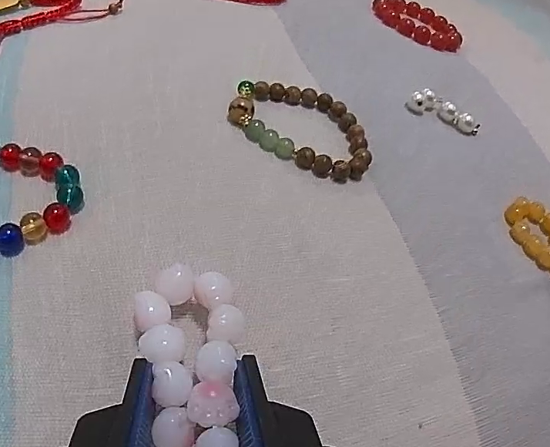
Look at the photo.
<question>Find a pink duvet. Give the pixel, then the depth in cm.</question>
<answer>This image doesn't seem to have a pink duvet in it.</answer>
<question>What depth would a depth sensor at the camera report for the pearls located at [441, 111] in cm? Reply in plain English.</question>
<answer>From the lens, the pearls located at [441, 111] is about 25.7 centimeters away.</answer>
